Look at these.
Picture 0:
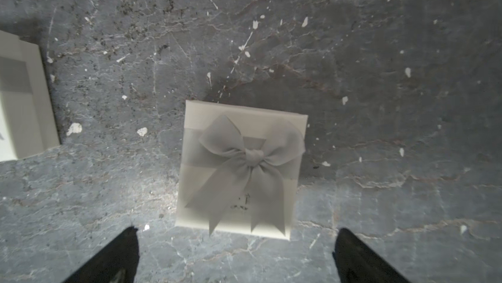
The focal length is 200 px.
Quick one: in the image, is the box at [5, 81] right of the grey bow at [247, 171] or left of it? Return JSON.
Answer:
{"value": "left"}
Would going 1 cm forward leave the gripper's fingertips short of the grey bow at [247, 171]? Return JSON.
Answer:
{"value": true}
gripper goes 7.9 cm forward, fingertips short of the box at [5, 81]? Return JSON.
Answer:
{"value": false}
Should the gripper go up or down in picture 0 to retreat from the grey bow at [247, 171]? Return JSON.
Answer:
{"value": "down"}
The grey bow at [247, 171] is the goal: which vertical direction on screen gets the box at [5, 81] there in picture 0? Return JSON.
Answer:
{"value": "down"}
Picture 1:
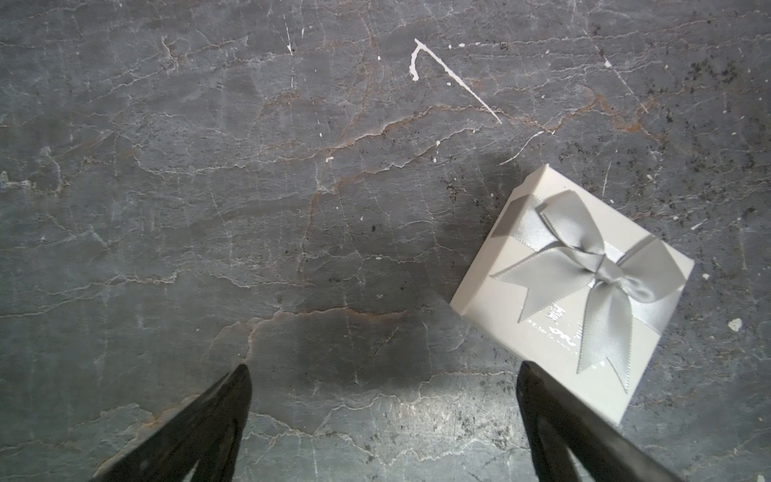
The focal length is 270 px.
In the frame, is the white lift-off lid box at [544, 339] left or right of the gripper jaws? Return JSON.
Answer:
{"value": "right"}
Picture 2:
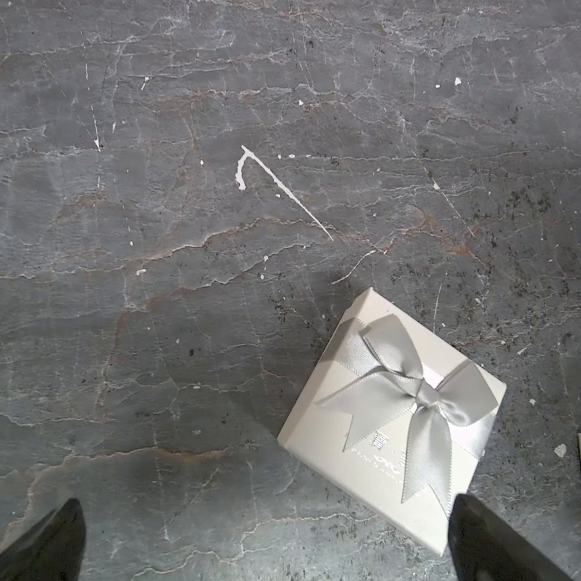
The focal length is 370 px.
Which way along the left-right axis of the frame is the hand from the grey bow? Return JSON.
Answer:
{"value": "left"}
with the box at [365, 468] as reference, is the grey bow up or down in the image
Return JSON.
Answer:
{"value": "up"}
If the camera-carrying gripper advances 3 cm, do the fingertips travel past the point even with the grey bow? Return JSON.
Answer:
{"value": false}
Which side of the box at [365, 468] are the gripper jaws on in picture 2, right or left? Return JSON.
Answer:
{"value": "left"}
